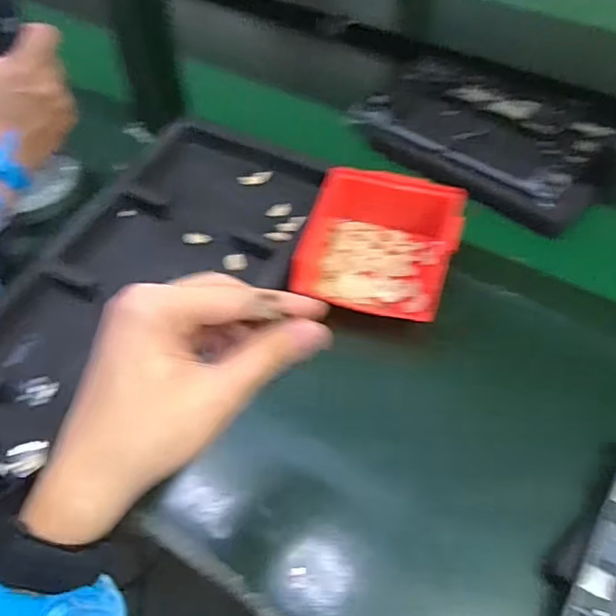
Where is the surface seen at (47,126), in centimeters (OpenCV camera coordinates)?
(-25.0, -17.3, 54.3)

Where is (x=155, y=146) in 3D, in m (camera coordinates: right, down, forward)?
(-0.170, -0.178, 0.629)

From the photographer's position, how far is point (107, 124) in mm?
690

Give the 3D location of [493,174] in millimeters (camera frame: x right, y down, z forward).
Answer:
(202, -144, 609)

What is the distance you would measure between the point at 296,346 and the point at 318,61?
79.6 cm

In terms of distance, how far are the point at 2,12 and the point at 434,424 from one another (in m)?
0.525

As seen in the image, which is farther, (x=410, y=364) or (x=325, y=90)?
(x=325, y=90)

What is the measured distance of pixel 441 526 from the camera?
45.6cm

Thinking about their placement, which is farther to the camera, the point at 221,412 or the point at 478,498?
the point at 478,498

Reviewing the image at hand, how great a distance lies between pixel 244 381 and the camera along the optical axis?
270 millimetres

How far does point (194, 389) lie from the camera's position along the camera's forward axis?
25.6 centimetres

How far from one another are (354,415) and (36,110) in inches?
16.12

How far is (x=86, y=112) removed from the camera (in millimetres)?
690

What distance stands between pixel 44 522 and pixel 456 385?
355 mm

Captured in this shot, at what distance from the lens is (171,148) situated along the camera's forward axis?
63.2 centimetres

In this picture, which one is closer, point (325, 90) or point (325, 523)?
point (325, 523)

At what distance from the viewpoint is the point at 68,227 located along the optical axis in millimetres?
542

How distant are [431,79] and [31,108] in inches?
18.05

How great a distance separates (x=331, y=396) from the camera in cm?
49.8

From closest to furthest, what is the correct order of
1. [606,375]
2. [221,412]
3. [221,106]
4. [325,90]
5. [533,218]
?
1. [221,412]
2. [606,375]
3. [533,218]
4. [221,106]
5. [325,90]

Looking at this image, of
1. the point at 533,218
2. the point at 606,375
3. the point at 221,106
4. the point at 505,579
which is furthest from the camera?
the point at 221,106

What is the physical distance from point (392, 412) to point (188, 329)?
0.278 metres

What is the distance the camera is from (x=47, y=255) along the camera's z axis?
0.522 metres
